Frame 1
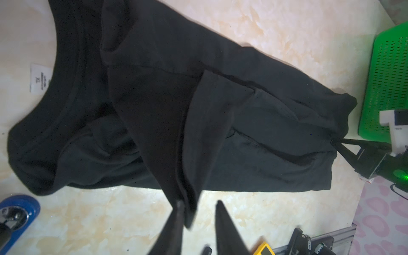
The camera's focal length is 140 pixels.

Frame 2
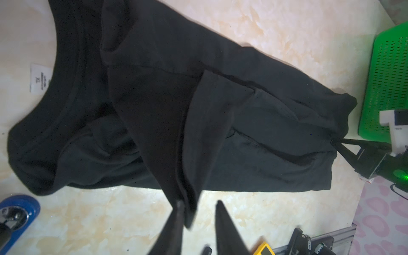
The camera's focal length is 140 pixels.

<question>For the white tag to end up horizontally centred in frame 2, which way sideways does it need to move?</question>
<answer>Right</answer>
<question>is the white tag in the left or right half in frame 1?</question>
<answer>Left</answer>
